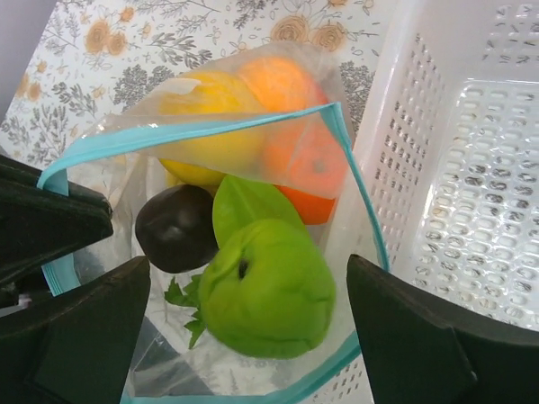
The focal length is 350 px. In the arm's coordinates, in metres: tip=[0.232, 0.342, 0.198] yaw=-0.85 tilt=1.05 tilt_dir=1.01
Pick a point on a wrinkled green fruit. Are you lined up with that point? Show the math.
Wrinkled green fruit: at (267, 283)
Where the gripper would land if lowered vertically: (269, 264)
Offset right in the picture ≈ 0.000 m
Offset up in the picture ≈ -0.009 m
Picture right, in the arm's axes = (cos(yaw), sin(yaw)) = (cos(-0.85), sin(-0.85)) = (0.660, -0.751)
Picture up, in the arm's axes = (-sin(yaw), cos(yaw)) = (0.751, 0.660)
Move = offset right × picture right + offset up × picture up = 0.000 × (0.660, -0.751) + (-0.009) × (0.751, 0.660) = (-0.007, -0.006) m
Goal = tip + move = (0.232, 0.342) + (-0.007, -0.006) = (0.225, 0.336) m
Length of the move = √((-0.007)² + (-0.006)²) = 0.009 m
Lined up (within 0.02 m)? 0.009 < 0.02, so yes
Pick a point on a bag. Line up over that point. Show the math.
Bag: at (210, 125)
Where the gripper would land if lowered vertically: (269, 264)
Offset right in the picture ≈ 0.006 m (as if seen from straight overhead; perspective puts the point's pixel left of the landing spot)
Offset up in the picture ≈ 0.046 m
Picture right, in the arm's axes = (cos(yaw), sin(yaw)) = (cos(-0.85), sin(-0.85)) = (0.660, -0.751)
Picture up, in the arm's axes = (-sin(yaw), cos(yaw)) = (0.751, 0.660)
Move = offset right × picture right + offset up × picture up = 0.006 × (0.660, -0.751) + 0.046 × (0.751, 0.660) = (0.039, 0.026) m
Goal = tip + move = (0.232, 0.342) + (0.039, 0.026) = (0.271, 0.368) m
Length of the move = √(0.039² + 0.026²) = 0.047 m
Already lined up (within 0.02 m)? 0.047 ≥ 0.02, so no
